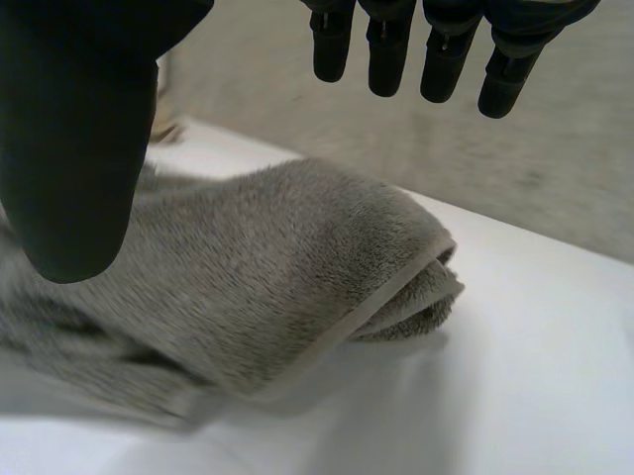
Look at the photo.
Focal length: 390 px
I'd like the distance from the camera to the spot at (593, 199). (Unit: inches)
21.1 inches

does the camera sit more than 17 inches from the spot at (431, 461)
no

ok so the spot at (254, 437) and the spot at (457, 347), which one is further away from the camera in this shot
the spot at (457, 347)

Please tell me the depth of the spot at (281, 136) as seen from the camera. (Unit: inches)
29.1 inches

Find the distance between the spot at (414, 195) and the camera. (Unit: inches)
25.3 inches

